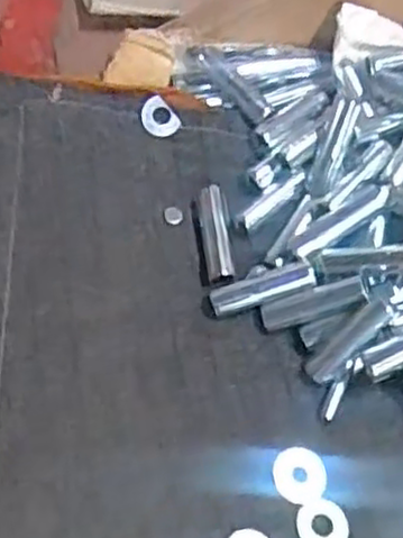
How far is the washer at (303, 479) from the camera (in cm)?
30.2
